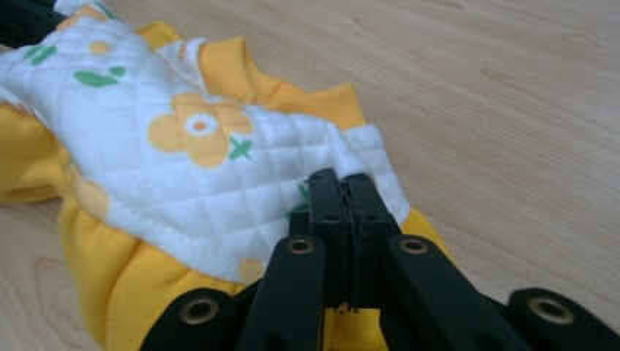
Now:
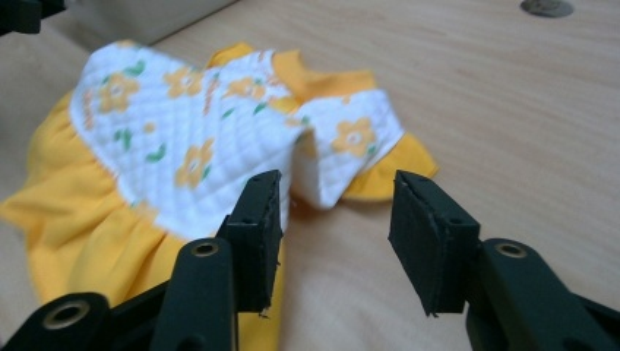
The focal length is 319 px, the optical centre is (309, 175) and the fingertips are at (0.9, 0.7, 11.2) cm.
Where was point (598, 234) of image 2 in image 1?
out of view
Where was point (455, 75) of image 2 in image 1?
[479, 78]
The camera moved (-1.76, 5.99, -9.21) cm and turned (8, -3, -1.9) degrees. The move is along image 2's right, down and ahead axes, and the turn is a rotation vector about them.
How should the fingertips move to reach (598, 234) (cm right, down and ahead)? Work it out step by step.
In image 1: out of view, so can't triangulate
Depth by eye ≈ 17.4 cm
Right of the camera ≈ 15.9 cm
Down from the camera ≈ 3.3 cm
Offset = (right, down, depth) − fingertips = (15.9, 3.3, 17.4) − (0.9, 0.7, 11.2) = (15.0, 2.6, 6.2) cm
Between the fingers? no
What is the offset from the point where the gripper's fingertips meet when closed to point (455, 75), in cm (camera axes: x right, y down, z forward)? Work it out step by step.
In image 1: (479, 78)
Lens distortion: small
Corrected for the turn = (479, 78) rotated by (-8, 3, 1.9) degrees = (498, 129)
Parallax in y = 129 − 75 = 54 px
Pixels from centre = 129 − 175 = -46 px
Depth = (focal length × move down − pixels from centre × move ahead) / parallax = (319 × 5.99 − (-46) × (-9.21)) / 54 = (1910.81 − 423.66) / 54 = 1487.15 / 54 = 27.5 cm
Right of the camera = (x − centre x) × depth / focal length = (455 − 309) × 27.5 / 319 = 12.6 cm
Down from the camera = (y − centre y) × depth / focal length = (75 − 175) × 27.5 / 319 = -8.6 cm
Offset = (right, down, depth) − fingertips = (12.6, -8.6, 27.5) − (0.9, 0.7, 11.2) = (11.7, -9.3, 16.3) cm
Between the fingers? no
